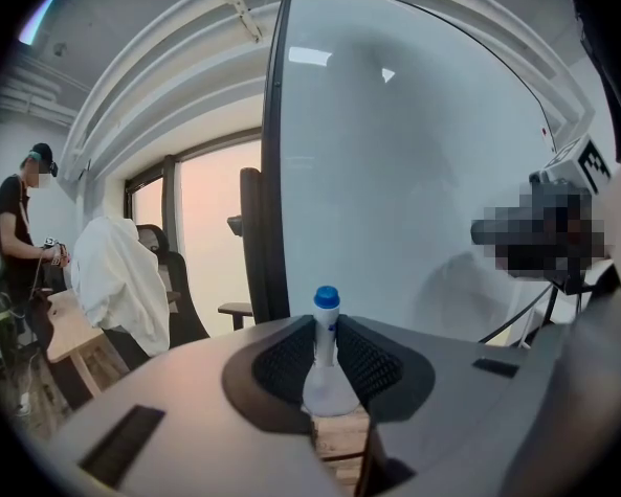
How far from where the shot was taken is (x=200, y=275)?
117.5 centimetres

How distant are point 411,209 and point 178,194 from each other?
5.305ft

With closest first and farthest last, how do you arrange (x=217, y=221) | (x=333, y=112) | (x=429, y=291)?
1. (x=333, y=112)
2. (x=429, y=291)
3. (x=217, y=221)

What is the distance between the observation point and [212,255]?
1131 mm

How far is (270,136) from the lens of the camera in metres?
0.140

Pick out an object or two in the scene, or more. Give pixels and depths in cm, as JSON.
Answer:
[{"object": "blue cap", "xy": [327, 297], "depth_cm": 9.6}]

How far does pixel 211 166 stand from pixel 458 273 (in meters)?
1.474

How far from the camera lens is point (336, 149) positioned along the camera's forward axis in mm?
145

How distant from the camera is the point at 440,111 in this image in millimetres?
134

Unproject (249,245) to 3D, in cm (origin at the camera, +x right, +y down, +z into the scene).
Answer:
(-5.8, -0.3, 14.5)

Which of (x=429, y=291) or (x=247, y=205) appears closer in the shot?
(x=247, y=205)

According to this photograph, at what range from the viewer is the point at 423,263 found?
165mm

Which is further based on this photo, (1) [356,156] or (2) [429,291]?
(2) [429,291]

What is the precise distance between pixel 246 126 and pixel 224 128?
154 millimetres

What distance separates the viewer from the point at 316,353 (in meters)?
0.104

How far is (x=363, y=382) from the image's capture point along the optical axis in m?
0.069

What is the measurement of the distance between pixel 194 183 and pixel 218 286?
854 mm

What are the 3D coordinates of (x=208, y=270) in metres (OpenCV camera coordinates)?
(-0.812, 0.182, 1.154)
